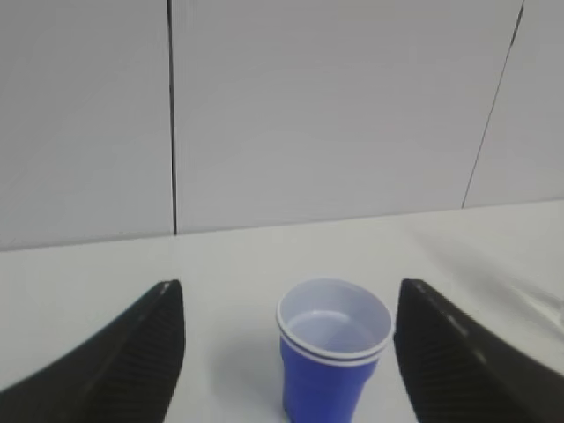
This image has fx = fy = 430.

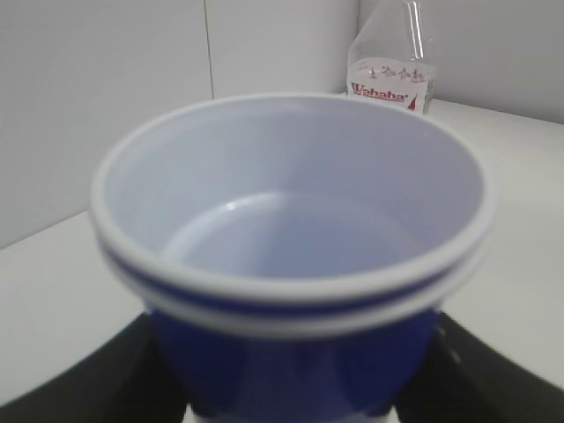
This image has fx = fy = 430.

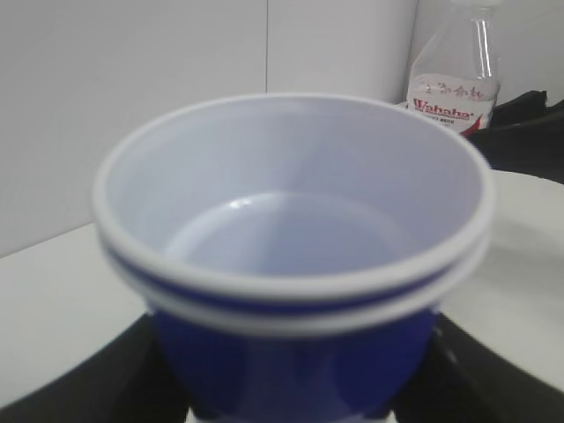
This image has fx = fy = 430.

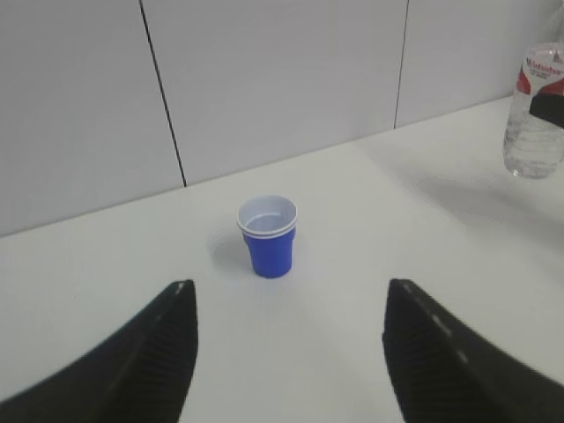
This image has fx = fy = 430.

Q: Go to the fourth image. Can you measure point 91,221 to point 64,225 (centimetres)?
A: ~3.3 centimetres
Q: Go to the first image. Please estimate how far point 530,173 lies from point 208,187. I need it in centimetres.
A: Looks like 46.7 centimetres.
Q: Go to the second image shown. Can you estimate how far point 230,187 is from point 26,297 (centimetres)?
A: Close to 29.3 centimetres.
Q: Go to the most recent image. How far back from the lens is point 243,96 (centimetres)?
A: The camera is 58.7 centimetres from point 243,96.
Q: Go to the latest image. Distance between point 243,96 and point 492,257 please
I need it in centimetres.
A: ~36.1 centimetres
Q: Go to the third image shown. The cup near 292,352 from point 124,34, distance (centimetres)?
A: Approximately 37.4 centimetres.
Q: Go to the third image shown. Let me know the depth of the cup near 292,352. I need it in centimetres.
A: 6.4 centimetres.
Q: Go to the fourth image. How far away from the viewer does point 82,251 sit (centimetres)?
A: 51.1 centimetres.
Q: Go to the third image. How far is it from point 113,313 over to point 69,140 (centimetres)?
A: About 15.5 centimetres.
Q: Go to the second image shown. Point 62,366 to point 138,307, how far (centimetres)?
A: About 6.2 centimetres, straight-line.
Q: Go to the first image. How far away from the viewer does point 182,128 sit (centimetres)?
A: Close to 43.7 centimetres.
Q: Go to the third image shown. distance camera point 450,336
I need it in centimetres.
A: It's about 8.7 centimetres away.
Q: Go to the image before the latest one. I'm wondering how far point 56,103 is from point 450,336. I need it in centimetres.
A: About 35.8 centimetres.
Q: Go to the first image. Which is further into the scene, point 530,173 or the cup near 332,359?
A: Looks like point 530,173.
